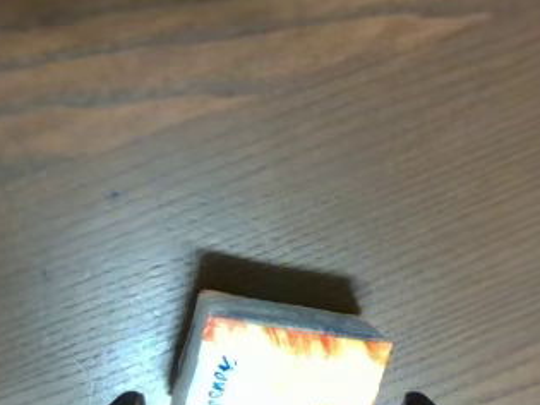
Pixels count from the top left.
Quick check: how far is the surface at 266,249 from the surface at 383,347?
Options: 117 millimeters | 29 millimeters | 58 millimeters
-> 58 millimeters
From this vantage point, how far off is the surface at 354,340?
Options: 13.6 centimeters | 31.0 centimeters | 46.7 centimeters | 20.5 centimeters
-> 20.5 centimeters
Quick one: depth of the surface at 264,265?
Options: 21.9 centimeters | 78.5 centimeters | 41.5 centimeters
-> 21.9 centimeters
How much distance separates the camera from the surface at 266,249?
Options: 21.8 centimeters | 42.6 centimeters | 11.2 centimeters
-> 21.8 centimeters
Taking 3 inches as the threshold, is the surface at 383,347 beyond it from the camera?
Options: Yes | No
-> Yes
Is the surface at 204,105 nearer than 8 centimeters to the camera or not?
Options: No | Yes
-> No
